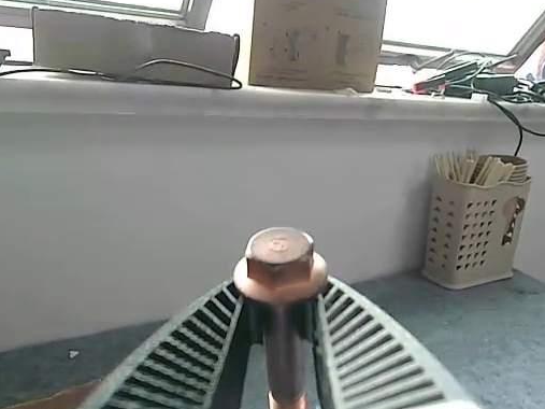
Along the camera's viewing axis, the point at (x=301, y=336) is 12.4 cm out.
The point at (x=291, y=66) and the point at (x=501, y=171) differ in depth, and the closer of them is the point at (x=291, y=66).
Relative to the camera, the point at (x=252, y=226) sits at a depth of 57.9 cm.
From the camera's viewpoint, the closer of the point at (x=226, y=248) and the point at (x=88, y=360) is the point at (x=88, y=360).
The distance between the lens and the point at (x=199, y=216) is 54.2 cm.
